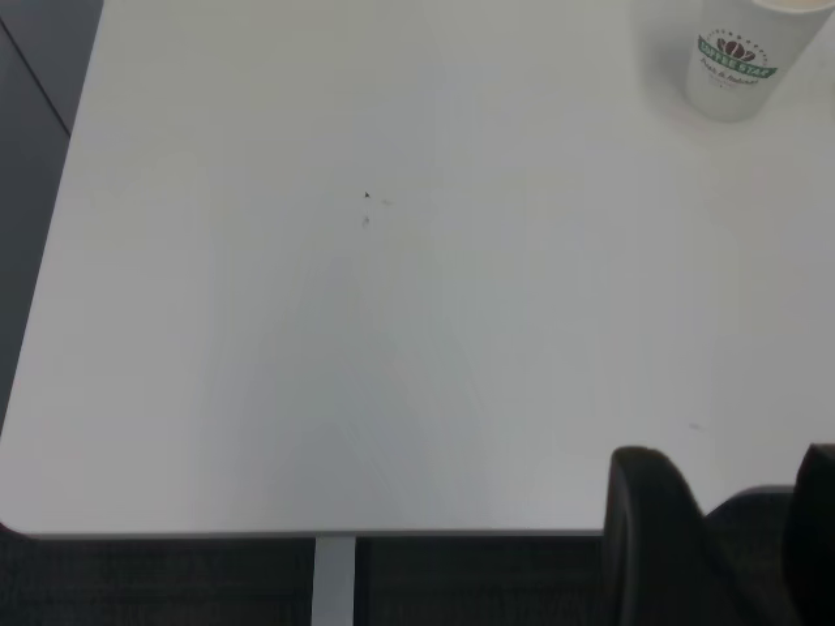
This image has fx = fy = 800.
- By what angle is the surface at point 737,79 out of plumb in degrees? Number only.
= 4
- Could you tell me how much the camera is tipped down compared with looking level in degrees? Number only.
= 63
